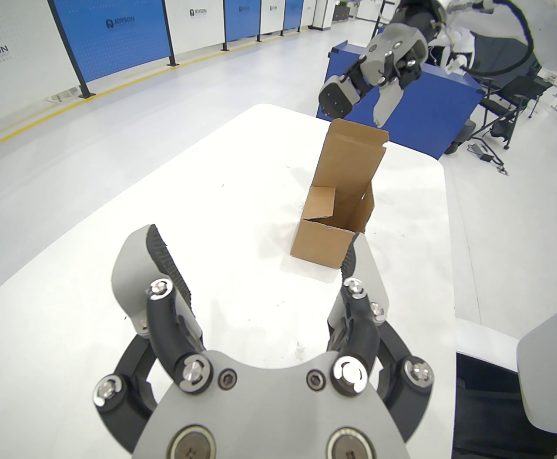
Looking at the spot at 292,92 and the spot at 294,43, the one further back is the spot at 294,43.
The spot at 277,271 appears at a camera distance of 0.31 m.
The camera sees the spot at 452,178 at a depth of 1.83 m.
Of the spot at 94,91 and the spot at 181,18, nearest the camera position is the spot at 94,91.
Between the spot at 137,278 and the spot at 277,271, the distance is 0.25 m.
